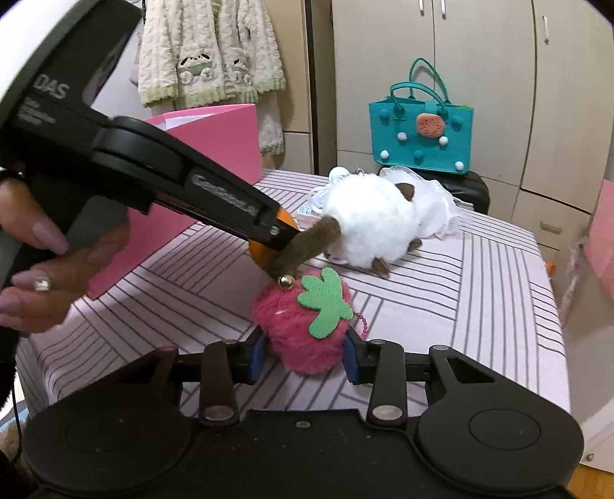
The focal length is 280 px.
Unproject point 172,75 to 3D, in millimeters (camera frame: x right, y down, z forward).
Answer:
(-412, -609, 693)

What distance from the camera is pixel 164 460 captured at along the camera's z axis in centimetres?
3.9

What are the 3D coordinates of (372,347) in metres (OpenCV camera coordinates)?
(0.026, 0.030, 0.102)

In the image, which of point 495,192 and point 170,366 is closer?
point 170,366

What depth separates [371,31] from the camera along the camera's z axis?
2.254ft

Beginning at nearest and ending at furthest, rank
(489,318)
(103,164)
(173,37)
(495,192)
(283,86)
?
(103,164), (489,318), (173,37), (495,192), (283,86)

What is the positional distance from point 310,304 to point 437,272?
139 millimetres

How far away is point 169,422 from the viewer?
50mm

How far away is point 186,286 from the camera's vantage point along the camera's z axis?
219 millimetres

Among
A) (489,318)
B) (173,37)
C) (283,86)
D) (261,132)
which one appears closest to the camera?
(489,318)

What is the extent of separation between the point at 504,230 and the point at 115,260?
1.340 feet

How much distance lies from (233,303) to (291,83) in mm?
1165

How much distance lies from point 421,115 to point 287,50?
0.69m

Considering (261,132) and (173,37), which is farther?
(261,132)

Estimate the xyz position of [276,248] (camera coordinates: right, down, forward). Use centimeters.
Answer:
(-1.5, -1.1, 17.0)

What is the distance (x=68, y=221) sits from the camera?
0.09 meters

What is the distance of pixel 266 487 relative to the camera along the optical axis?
0.04 m

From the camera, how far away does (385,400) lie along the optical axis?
61 mm

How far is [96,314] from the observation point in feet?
0.63

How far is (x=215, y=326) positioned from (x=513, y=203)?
104.2 cm

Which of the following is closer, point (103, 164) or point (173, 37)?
point (103, 164)

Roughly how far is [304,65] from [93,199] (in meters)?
1.18

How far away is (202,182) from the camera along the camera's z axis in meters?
0.10
